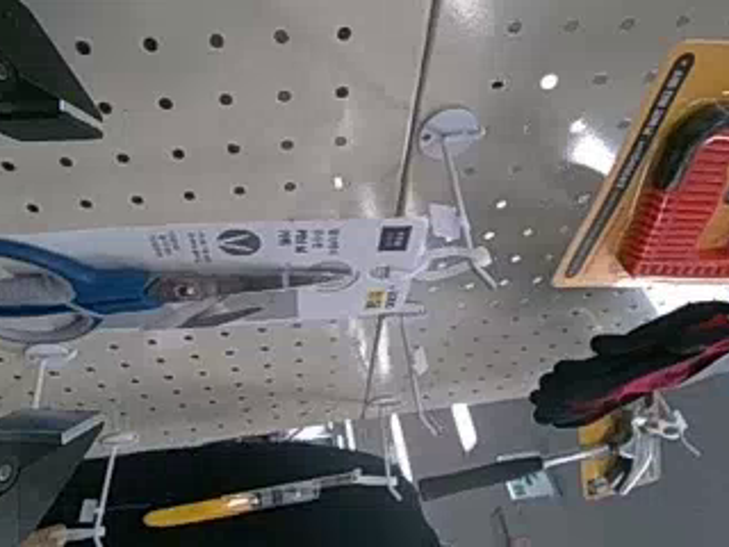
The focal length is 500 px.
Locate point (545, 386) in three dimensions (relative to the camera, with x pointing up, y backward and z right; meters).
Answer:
(-0.083, -0.372, 0.132)

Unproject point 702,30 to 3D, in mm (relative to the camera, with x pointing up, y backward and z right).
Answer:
(123, -265, 170)

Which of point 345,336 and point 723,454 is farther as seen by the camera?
point 723,454

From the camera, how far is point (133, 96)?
8.94 inches

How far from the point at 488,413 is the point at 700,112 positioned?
2264mm

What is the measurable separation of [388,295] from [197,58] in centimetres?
14.1

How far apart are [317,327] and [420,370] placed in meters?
0.130

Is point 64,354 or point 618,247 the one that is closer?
point 618,247

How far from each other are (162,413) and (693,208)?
451mm

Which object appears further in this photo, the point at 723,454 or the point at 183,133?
the point at 723,454

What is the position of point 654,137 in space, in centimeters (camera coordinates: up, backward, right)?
(5.6, -21.5, 12.0)

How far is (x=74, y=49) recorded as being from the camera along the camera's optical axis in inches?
8.10

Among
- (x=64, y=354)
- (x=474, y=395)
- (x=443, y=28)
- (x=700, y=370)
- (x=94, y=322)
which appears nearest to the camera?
(x=94, y=322)

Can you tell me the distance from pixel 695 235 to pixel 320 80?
19.2 centimetres

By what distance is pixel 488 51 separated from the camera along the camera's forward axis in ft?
0.813

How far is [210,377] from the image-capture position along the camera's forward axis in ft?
1.425

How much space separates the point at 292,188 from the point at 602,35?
0.580 ft

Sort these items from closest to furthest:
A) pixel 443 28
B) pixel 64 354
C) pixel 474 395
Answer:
pixel 443 28 → pixel 64 354 → pixel 474 395

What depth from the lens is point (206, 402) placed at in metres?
0.468

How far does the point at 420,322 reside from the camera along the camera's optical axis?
429 millimetres

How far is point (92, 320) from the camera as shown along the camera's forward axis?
21.1 cm

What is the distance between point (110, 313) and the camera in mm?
208

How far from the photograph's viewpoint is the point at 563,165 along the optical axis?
1.043 ft
